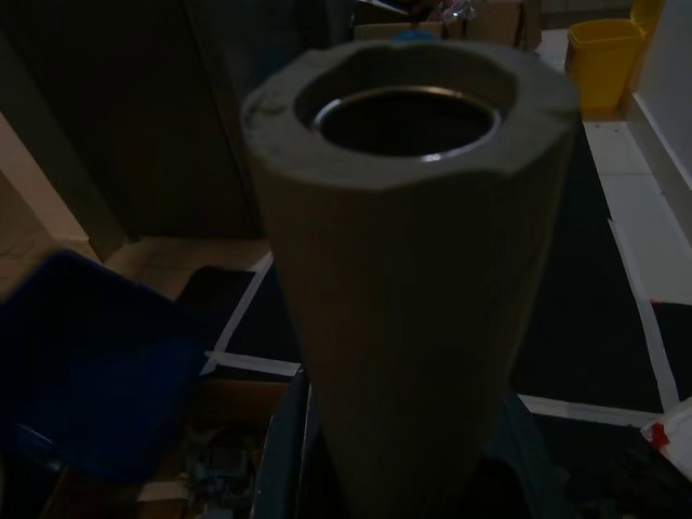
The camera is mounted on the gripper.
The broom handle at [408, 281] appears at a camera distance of 4.4 cm.
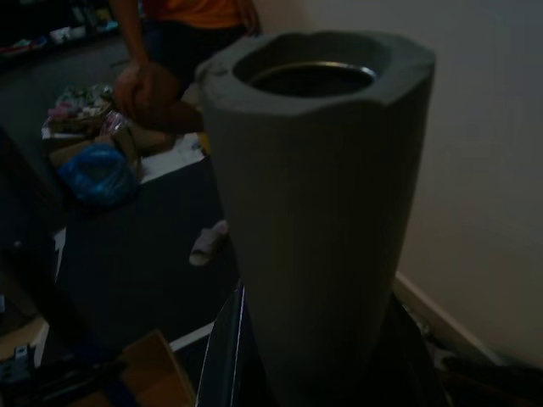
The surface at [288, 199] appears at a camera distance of 5.3 cm.
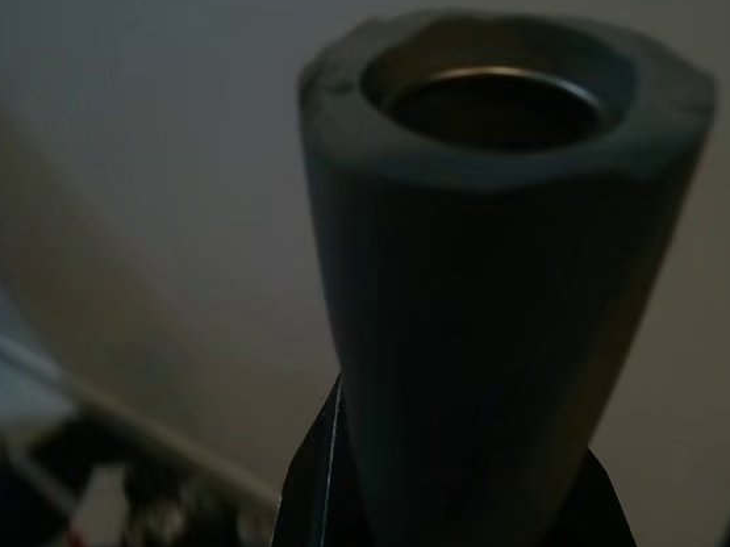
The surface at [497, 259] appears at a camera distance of 6.0 cm.
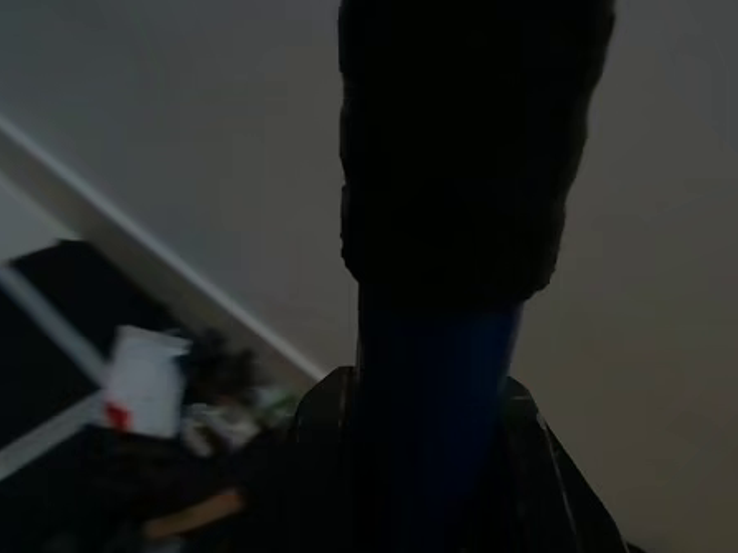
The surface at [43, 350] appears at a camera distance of 90.8 cm.
